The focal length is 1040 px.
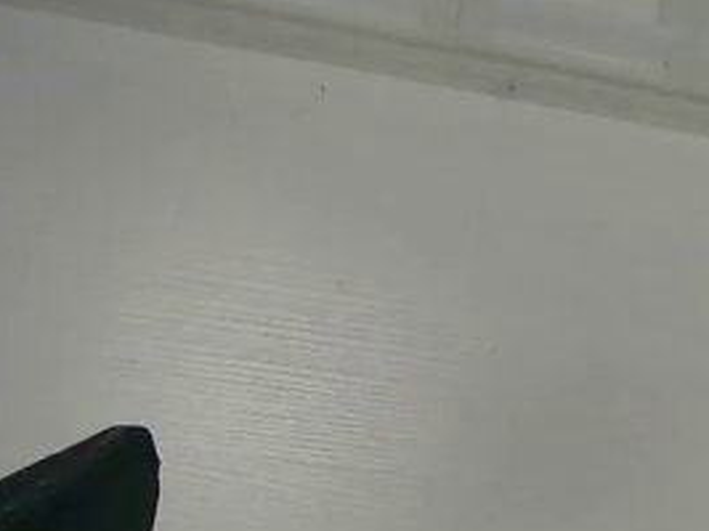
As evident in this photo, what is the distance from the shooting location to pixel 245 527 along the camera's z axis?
17.06 inches

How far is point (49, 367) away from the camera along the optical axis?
0.460 meters

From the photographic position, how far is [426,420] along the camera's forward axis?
45.5cm

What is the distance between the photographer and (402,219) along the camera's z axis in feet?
1.629

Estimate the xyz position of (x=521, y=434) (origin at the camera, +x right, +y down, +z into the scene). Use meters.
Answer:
(0.075, 0.075, 0.454)

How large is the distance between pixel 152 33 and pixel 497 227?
19.5 cm

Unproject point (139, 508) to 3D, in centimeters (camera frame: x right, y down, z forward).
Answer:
(-2.9, 3.4, 14.7)

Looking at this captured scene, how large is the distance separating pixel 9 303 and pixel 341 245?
14.6cm

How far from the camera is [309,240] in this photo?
49.0 cm

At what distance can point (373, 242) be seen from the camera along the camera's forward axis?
490 mm

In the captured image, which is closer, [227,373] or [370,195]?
[227,373]

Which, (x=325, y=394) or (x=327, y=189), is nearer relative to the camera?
(x=325, y=394)

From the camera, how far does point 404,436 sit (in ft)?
1.481

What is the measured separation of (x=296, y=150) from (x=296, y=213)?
0.034m

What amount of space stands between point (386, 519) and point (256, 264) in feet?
0.428

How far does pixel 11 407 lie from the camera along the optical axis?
1.483 feet

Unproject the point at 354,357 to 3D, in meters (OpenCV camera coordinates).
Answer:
(0.001, 0.041, 0.466)

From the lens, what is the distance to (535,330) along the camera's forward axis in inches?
18.68

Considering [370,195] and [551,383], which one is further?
[370,195]

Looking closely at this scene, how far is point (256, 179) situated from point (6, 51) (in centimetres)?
13.5

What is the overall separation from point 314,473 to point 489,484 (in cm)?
7.6
